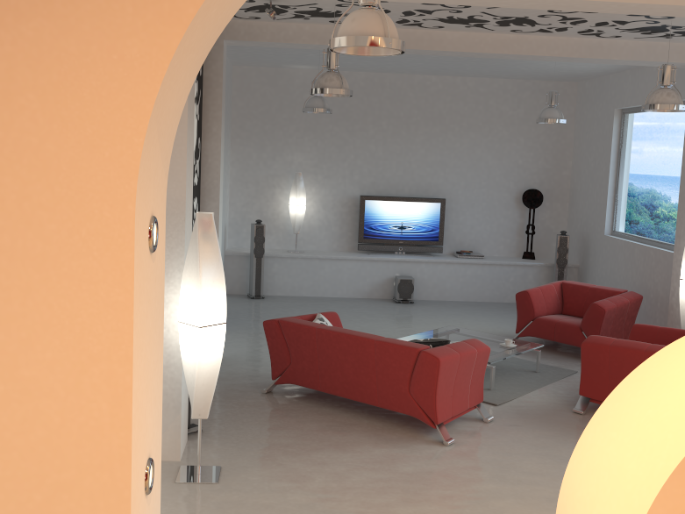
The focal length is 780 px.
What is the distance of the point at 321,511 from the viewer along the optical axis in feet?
15.8

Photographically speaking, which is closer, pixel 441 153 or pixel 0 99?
pixel 0 99

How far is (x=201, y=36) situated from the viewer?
6.78 ft

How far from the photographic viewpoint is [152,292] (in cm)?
219

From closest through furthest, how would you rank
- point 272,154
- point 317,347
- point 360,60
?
point 317,347, point 360,60, point 272,154

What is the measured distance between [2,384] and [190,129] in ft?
12.0

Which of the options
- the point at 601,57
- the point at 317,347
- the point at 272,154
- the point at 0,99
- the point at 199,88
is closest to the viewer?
the point at 0,99

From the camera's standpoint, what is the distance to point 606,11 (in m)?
5.64

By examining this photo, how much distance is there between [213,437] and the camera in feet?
19.6

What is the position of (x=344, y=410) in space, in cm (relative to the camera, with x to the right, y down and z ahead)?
(1, 132, 675)

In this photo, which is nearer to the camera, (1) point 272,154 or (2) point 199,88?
(2) point 199,88

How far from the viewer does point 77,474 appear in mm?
1967

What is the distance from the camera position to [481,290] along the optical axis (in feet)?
40.0

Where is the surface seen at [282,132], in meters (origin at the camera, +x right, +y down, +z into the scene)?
(-0.94, -1.96, 12.23)

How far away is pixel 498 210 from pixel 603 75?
2.61 metres

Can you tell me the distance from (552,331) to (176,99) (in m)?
7.55

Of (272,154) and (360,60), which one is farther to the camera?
(272,154)

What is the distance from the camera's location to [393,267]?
12035 mm

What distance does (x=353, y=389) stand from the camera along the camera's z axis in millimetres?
6489

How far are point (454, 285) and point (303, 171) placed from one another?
2.98 metres

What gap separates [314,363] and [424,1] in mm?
3081

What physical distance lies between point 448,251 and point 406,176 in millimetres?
1399

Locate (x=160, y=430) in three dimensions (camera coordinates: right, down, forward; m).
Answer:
(-0.57, 0.54, 2.44)
